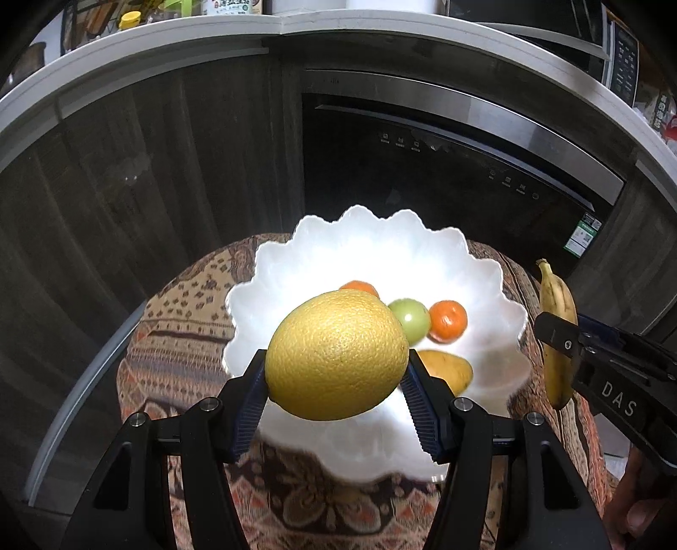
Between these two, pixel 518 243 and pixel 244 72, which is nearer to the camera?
pixel 244 72

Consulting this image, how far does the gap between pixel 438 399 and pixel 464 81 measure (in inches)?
16.14

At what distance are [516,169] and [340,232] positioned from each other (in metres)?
0.302

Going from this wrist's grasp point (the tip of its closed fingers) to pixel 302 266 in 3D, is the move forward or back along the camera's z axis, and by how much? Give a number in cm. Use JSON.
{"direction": "forward", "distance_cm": 15.1}

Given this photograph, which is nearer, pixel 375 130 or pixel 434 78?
pixel 434 78

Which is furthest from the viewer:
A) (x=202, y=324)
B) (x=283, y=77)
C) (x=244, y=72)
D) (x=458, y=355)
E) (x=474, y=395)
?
(x=283, y=77)

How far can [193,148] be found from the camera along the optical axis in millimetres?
309

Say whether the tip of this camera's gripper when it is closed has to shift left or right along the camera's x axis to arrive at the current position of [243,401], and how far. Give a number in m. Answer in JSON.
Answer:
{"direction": "left", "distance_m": 0.031}

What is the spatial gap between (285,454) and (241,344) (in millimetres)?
104

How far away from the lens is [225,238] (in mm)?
469

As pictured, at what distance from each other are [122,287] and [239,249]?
0.647 ft

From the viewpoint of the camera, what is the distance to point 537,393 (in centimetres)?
22.0

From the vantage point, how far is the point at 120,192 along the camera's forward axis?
0.235 m

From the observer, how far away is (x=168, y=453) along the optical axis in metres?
0.060

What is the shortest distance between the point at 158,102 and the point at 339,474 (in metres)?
0.436

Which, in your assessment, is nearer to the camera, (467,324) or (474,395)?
(474,395)

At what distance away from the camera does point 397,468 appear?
14.7cm

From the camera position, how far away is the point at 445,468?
0.137 m

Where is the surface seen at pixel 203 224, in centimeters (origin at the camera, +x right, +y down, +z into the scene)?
(-22.8, -11.0, 40.1)

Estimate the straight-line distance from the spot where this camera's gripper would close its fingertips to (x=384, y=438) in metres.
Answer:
0.124

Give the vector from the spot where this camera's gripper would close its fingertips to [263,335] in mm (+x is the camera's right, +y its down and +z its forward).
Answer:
(-65, 10, 101)

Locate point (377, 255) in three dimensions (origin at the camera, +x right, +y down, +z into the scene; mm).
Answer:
(51, -39, 310)

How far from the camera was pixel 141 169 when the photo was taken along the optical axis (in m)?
0.249

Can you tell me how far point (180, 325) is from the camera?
0.879 feet

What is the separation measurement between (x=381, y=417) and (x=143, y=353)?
0.271 m

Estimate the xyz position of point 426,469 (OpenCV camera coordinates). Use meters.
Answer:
(0.064, 0.127, 0.142)

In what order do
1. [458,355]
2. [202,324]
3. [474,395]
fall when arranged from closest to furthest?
[474,395] → [458,355] → [202,324]
